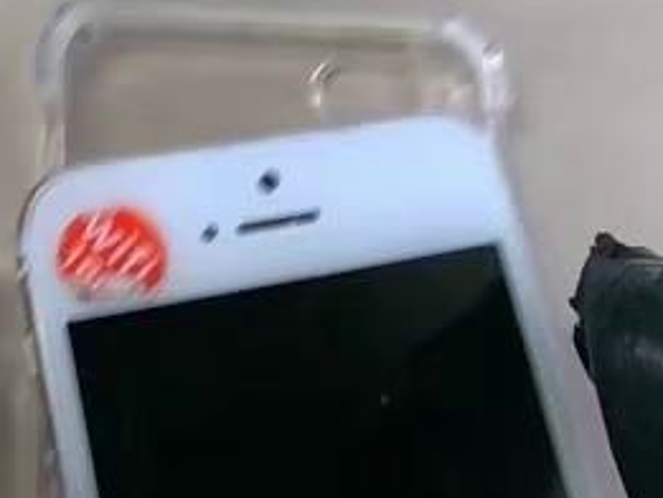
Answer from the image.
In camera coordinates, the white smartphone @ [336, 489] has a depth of 10.6cm.
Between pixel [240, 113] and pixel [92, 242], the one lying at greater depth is pixel [240, 113].
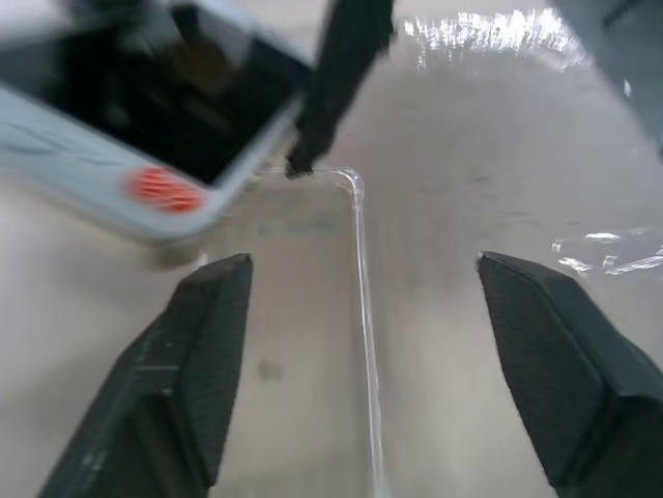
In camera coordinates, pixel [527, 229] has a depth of 15.5cm.
